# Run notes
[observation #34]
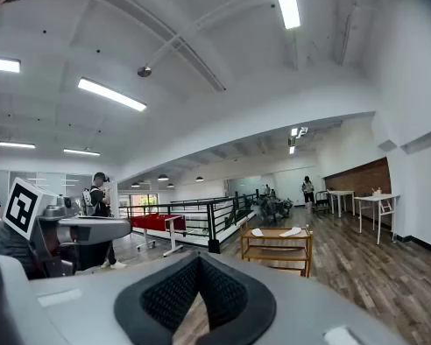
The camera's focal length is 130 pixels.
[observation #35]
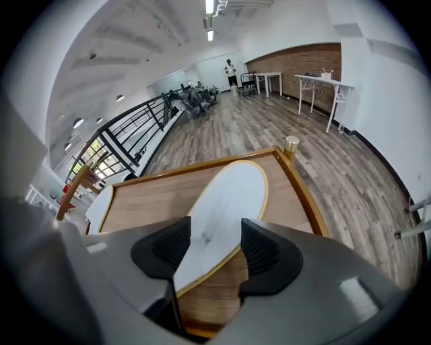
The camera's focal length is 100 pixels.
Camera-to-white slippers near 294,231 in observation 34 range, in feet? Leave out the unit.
3.7
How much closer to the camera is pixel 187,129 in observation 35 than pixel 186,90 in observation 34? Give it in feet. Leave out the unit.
1.8
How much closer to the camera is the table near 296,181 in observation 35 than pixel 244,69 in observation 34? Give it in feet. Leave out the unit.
7.3
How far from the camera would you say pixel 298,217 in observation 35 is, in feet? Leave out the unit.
0.4
